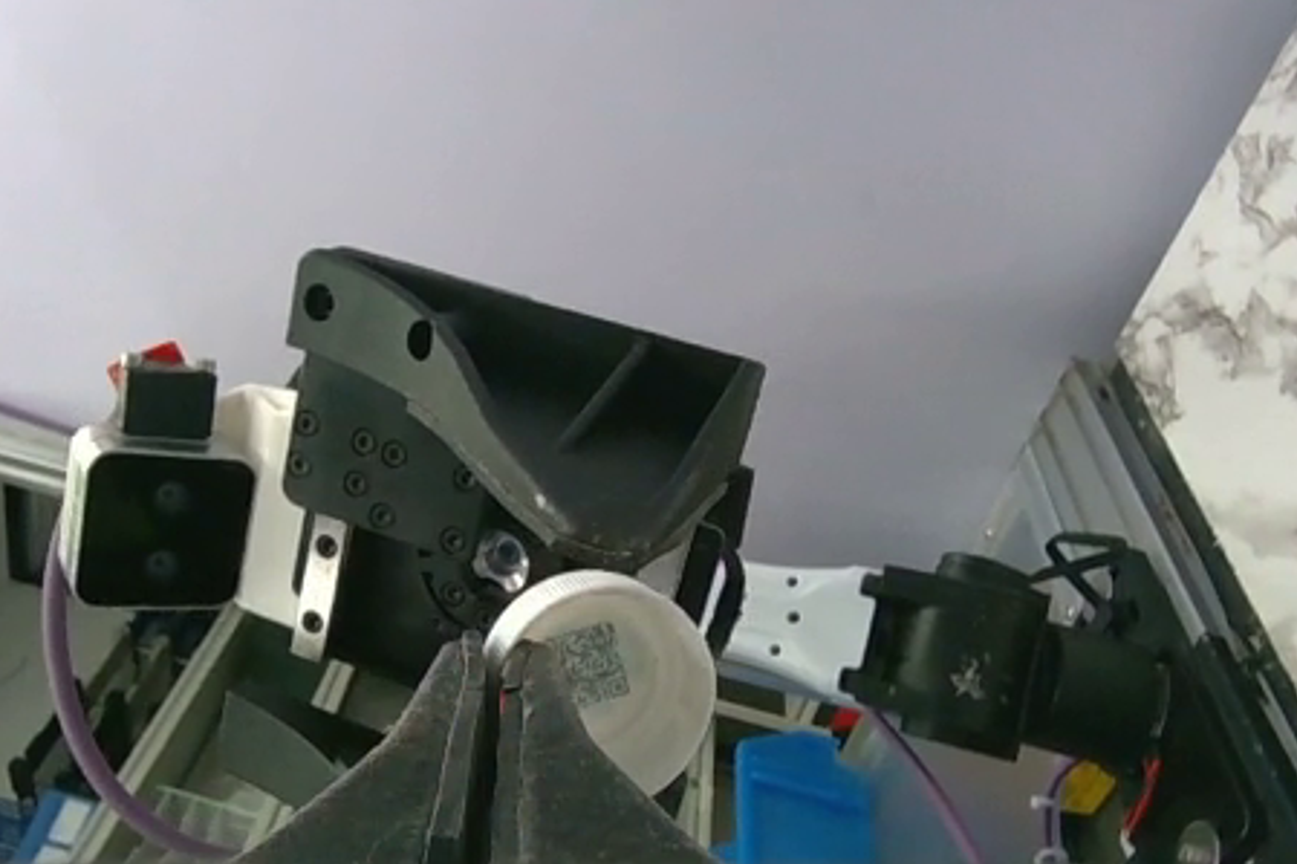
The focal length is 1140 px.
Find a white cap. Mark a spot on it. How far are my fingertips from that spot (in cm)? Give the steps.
Where the fingertips would meet: pixel (510, 662), depth ≈ 14.9 cm
White cap: pixel (634, 651), depth ≈ 14.1 cm
Ahead = object depth − fingertip depth = 14.1 − 14.9 = -0.8 cm
Right of the fingertips ≈ 1.6 cm
Down from the fingertips ≈ -0.2 cm
Distance = √(ahead² + right² + down²) = √((-0.8)² + 1.6² + (-0.2)²) = 1.8 cm
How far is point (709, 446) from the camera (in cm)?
18.3
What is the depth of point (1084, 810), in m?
0.587
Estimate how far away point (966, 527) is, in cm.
84.1
